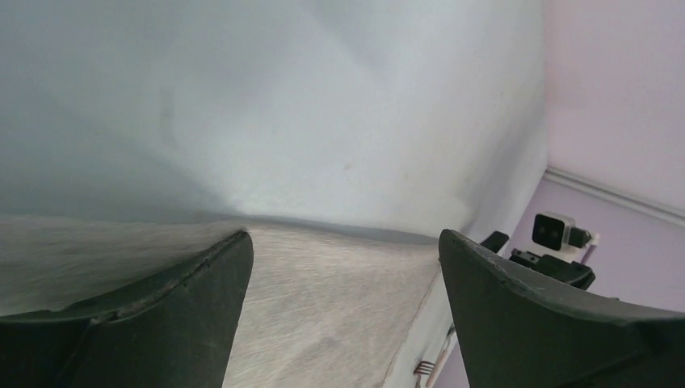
> Please tell me the depth of the spot at pixel 631,77 as seen from the camera. I need it in metres. Roughly is fine. Digits only.
0.39
> camera to the spot at pixel 88,187 distance pls
I need it in metres. Roughly is fine. Digits only.
0.09
> Quick one: depth of the spot at pixel 594,179? I need it in metres. Roughly is fine. Digits only.
0.79
